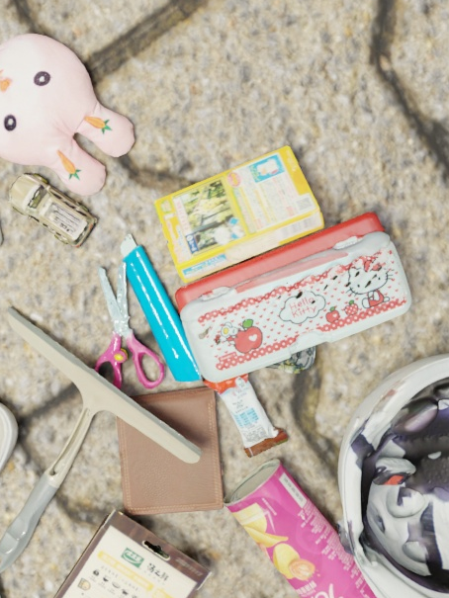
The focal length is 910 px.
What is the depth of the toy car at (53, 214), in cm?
88.3
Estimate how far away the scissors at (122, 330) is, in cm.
89.0
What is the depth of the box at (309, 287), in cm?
83.5
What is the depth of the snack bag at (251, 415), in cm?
87.8
